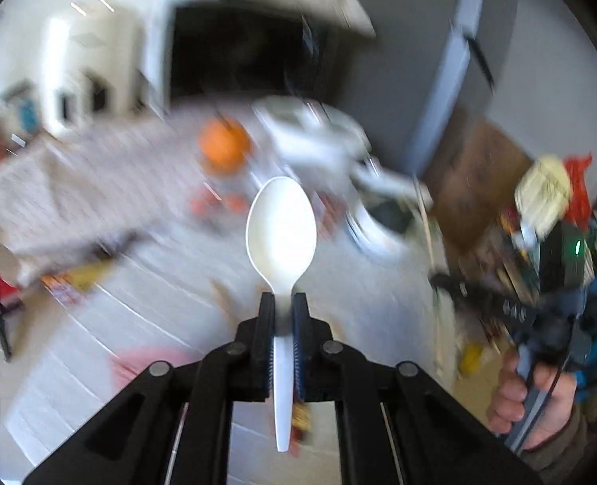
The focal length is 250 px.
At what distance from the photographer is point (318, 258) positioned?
1.481 feet

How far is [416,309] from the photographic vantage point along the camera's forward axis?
1.380 feet

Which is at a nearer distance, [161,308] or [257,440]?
[257,440]

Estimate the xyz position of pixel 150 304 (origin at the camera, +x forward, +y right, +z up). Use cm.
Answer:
(30.4, -21.5, -9.3)

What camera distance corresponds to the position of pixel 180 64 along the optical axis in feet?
1.089

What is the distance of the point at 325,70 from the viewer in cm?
55.6

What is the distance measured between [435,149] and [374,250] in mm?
430

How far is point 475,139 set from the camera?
810 mm

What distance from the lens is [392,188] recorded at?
514 mm

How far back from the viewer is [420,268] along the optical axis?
19.77 inches

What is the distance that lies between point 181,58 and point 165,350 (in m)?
0.495

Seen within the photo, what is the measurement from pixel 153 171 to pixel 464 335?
91.9 centimetres

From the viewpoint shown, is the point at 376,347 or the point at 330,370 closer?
the point at 330,370

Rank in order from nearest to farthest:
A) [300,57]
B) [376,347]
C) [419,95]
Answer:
[376,347], [300,57], [419,95]

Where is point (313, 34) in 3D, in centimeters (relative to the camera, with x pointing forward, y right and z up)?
(44.7, 4.7, 51.5)

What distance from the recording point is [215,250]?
1.332 feet

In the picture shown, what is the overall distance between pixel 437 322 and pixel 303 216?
41.7cm

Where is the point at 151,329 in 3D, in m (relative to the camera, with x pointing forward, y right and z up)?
(0.280, -0.201, -0.123)

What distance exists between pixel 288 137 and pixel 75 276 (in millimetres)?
503

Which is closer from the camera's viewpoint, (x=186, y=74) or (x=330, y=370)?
(x=330, y=370)

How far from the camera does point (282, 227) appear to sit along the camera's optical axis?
0.143m

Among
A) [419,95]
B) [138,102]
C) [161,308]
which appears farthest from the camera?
[419,95]

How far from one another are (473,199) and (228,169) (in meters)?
1.075
